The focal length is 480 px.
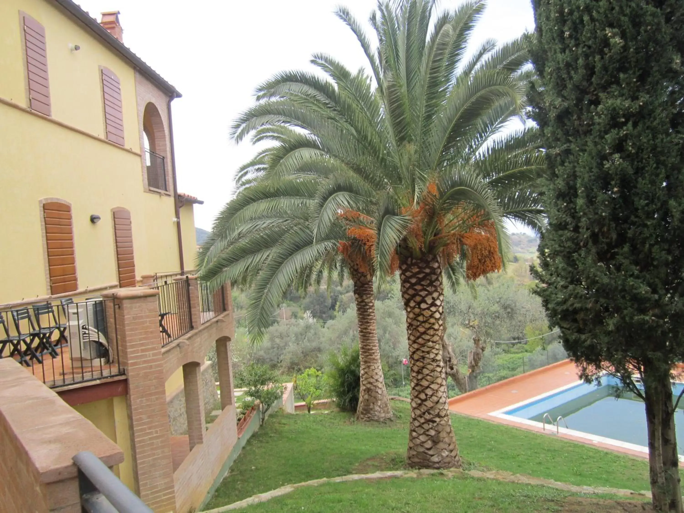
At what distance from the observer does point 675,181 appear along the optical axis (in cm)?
548

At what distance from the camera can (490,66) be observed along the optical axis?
8367mm

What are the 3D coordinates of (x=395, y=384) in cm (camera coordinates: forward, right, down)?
(2825, 311, 747)

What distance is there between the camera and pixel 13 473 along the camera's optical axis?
9.34ft

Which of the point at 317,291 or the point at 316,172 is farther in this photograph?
the point at 317,291

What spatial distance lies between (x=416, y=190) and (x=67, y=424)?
6398 millimetres

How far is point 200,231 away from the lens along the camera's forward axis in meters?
64.9

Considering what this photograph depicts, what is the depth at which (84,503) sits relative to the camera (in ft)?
5.40

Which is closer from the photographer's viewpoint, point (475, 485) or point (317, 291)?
point (475, 485)

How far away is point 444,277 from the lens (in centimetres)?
1902

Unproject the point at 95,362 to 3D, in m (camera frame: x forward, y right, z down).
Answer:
(6.94, -3.54, 1.52)

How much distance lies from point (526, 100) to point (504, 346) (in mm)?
28574

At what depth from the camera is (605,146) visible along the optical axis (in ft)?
18.6

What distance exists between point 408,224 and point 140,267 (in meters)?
8.38

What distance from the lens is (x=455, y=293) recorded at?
625 inches

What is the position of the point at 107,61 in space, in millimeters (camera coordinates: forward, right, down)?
(11508, -5592, -4642)

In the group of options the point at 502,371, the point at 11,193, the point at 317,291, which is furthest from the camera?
the point at 502,371

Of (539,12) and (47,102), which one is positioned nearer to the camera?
(539,12)

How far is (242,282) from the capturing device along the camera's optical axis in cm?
1273

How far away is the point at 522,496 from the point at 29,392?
22.6ft

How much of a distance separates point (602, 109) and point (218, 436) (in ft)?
31.2

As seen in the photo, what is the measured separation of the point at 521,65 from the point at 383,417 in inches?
412

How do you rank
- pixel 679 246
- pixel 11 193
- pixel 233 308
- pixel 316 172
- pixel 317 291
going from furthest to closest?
1. pixel 317 291
2. pixel 233 308
3. pixel 316 172
4. pixel 11 193
5. pixel 679 246
